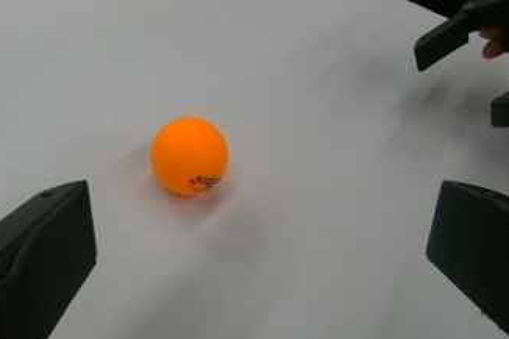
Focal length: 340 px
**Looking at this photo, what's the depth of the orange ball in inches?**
~6.4in.

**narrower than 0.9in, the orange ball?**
Nope.

